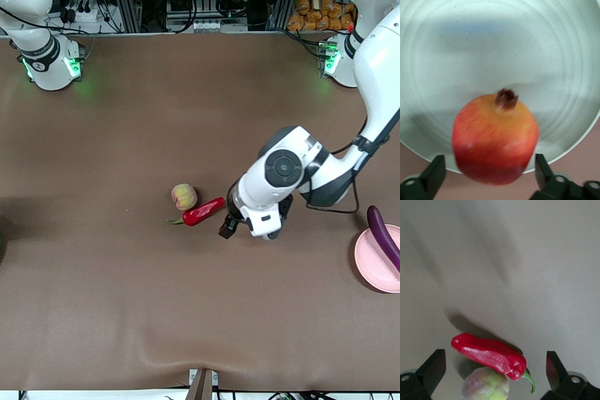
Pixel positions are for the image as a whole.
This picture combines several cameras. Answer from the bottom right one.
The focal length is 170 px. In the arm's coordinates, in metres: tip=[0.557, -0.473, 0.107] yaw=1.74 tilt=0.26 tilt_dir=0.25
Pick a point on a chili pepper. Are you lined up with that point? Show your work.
Chili pepper: pixel (491, 353)
Where the gripper would land: (498, 311)
Error right in the picture ≈ -0.012 m
Error up in the picture ≈ -0.048 m
Picture right, in the arm's axes = (cos(yaw), sin(yaw)) = (cos(1.74), sin(1.74)) = (-0.168, 0.986)
Picture up, in the arm's axes = (-sin(yaw), cos(yaw)) = (-0.986, -0.168)
Move = error right * picture right + error up * picture up = -0.012 * (-0.168, 0.986) + (-0.048) * (-0.986, -0.168) = (0.049, -0.004) m
Goal = tip + move = (0.557, -0.473) + (0.049, -0.004) = (0.606, -0.477) m
Length of the move = sqrt(0.049^2 + (-0.004)^2) = 0.049 m
Lined up (within 0.02 m)? 0.049 >= 0.02, so no
